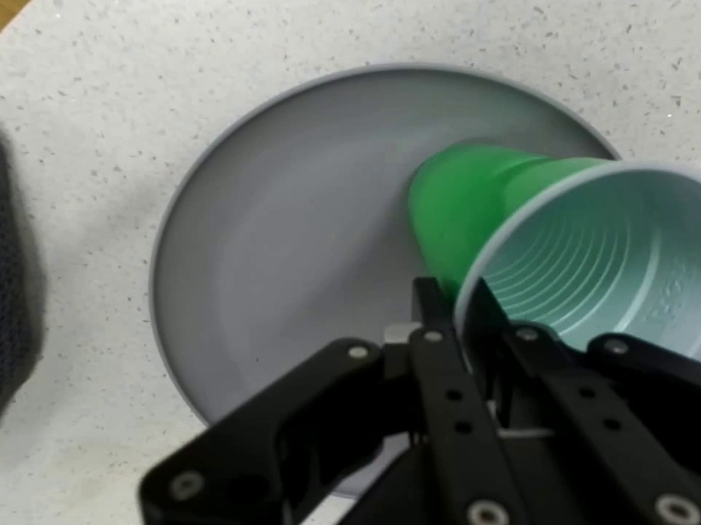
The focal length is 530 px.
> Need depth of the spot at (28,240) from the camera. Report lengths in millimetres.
Somewhere near 282 mm.
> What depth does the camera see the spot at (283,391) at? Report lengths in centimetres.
Somewhere near 10.6 cm.
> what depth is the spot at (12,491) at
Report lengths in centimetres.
It's about 36.9 cm away.
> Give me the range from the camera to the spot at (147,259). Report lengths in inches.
Maybe 11.3 in.
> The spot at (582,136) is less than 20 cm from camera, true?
no
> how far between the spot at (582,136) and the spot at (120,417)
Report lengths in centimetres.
Approximately 31.0 cm.
